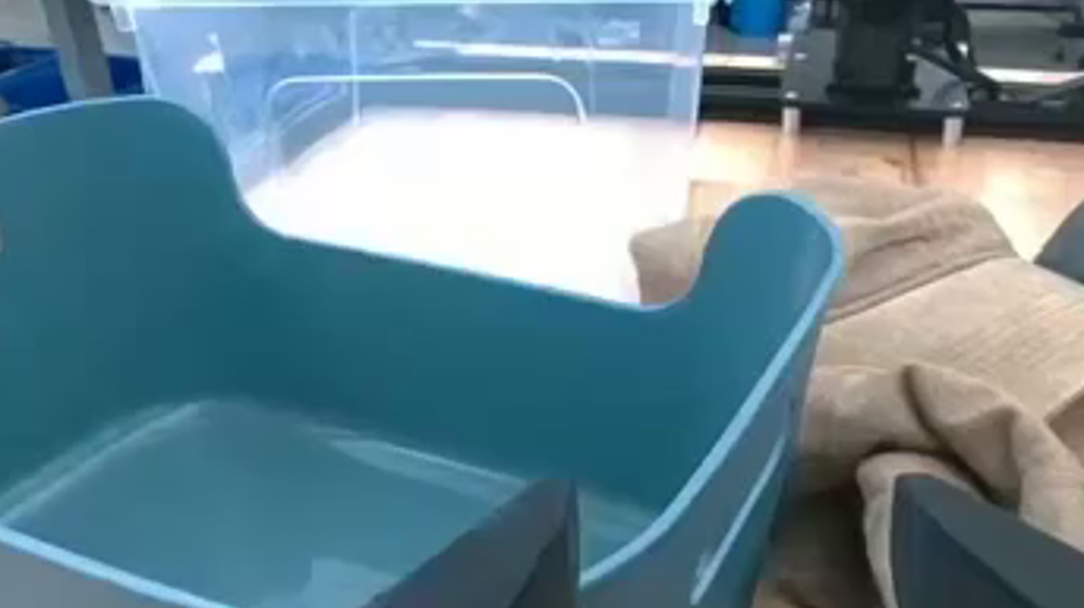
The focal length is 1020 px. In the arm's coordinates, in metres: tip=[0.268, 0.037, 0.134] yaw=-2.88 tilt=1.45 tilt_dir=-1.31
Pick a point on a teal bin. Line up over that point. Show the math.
Teal bin: pixel (105, 433)
Going straight down, the gripper lands: below the picture
Offset right in the picture ≈ -0.202 m
Offset up in the picture ≈ 0.220 m
Picture right, in the arm's axes = (cos(yaw), sin(yaw)) = (cos(-2.88), sin(-2.88)) = (-0.966, -0.259)
Picture up, in the arm's axes = (-sin(yaw), cos(yaw)) = (0.259, -0.966)
Move = offset right · picture right + offset up · picture up = -0.202 · (-0.966, -0.259) + 0.220 · (0.259, -0.966) = (0.252, -0.160) m
Target = tip + move = (0.268, 0.037) + (0.252, -0.160) = (0.520, -0.123) m
Distance to move = √(0.252² + (-0.160)²) = 0.299 m
Already lined up (within 0.02 m)? 0.299 ≥ 0.02, so no
